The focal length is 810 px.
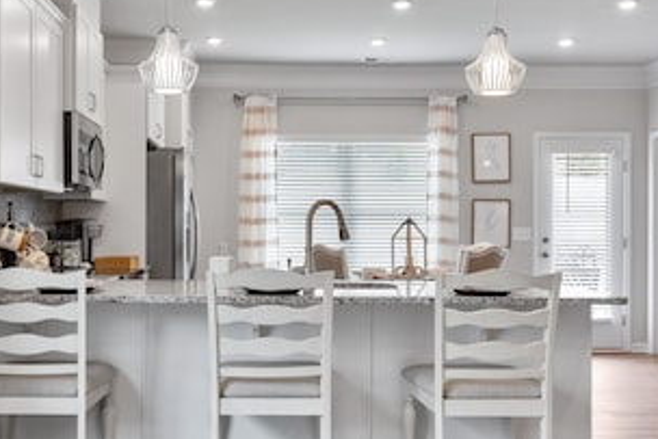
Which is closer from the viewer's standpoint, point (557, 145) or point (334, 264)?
point (334, 264)

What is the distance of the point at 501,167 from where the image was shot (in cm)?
793

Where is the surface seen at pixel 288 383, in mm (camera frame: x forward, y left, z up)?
(2906, 148, -597)

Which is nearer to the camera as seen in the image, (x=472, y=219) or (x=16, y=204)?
(x=16, y=204)

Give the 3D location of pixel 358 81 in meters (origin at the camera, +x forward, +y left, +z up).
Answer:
(7.79, -0.26, 1.30)

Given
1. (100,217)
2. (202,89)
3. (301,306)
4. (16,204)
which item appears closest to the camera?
(301,306)

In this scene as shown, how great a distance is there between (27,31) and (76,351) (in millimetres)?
1693

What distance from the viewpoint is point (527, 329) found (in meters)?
3.34

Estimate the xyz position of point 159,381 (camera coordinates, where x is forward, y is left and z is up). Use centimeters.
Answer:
(325, 70, -67)

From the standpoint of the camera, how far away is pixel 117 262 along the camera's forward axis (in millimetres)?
5011

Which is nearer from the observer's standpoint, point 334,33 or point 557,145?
point 334,33

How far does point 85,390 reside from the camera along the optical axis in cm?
282

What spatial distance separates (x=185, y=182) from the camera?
236 inches

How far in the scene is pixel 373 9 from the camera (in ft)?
19.0

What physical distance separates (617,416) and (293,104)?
4076 mm

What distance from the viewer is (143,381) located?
3245 millimetres

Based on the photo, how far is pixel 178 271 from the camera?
5728 millimetres

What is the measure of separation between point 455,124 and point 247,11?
8.88 ft

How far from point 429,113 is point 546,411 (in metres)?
5.20

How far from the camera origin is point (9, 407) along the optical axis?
9.03 feet

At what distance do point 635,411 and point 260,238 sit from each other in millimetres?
3530

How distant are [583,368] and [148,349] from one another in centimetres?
178

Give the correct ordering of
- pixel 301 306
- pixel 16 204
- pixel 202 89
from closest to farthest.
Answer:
pixel 301 306
pixel 16 204
pixel 202 89
